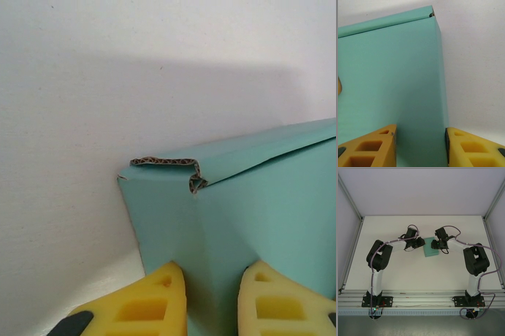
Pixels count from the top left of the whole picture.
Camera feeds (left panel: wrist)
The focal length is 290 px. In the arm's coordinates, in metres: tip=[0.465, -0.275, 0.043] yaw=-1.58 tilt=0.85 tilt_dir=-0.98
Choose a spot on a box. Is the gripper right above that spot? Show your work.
Box: pixel (290, 205)
Going straight down, the gripper lands at: (214, 281)
Gap right in the image ≈ 0.026 m
Gap up in the image ≈ 0.023 m
Image right, in the arm's axes = (cos(yaw), sin(yaw)) = (cos(-1.58), sin(-1.58)) = (-0.009, -1.000)
Image up, in the arm's axes = (-sin(yaw), cos(yaw)) = (1.000, -0.009)
Move = gap right · image right + gap up · image up = 0.026 · (-0.009, -1.000) + 0.023 · (1.000, -0.009) = (0.023, -0.026) m
New position = tip + move = (0.465, -0.275) + (0.023, -0.026) = (0.488, -0.301) m
Distance to move = √(0.023² + (-0.026)²) = 0.035 m
Lined up (within 0.02 m)? 0.035 ≥ 0.02, so no
